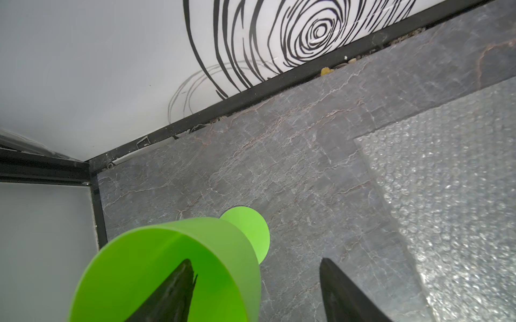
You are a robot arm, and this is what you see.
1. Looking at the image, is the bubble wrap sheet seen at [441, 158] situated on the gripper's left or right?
Right
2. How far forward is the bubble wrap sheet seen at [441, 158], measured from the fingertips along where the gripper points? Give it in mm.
131 mm
